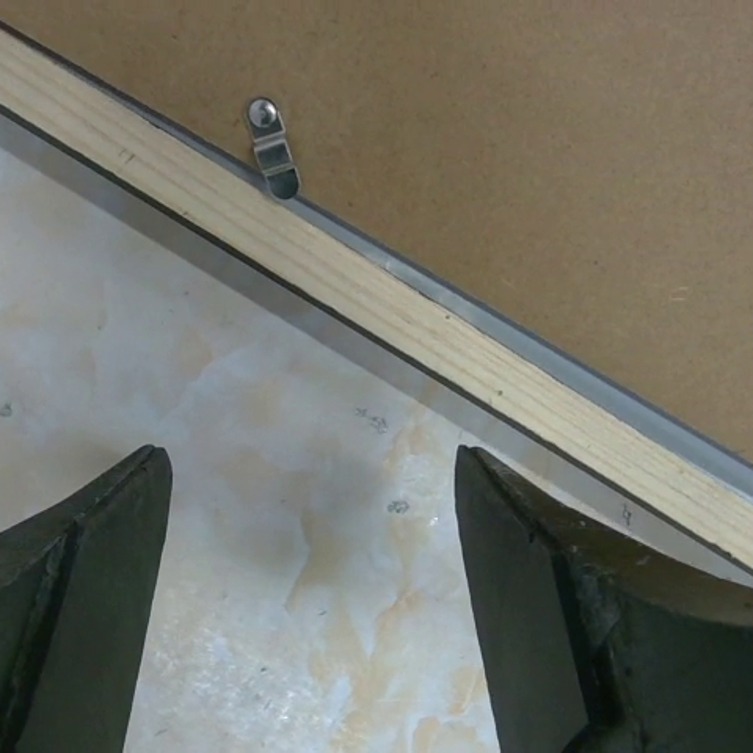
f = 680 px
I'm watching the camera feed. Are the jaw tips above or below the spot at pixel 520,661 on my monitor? The jaw tips appear above the spot at pixel 520,661 in the photo.
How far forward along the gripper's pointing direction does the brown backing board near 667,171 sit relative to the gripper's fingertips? Around 0.086m to go.
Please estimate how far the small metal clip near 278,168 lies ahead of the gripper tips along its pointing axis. The small metal clip near 278,168: 0.073m.
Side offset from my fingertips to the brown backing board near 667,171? It comes to 0.101m to the right.
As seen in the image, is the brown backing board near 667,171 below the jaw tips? No.
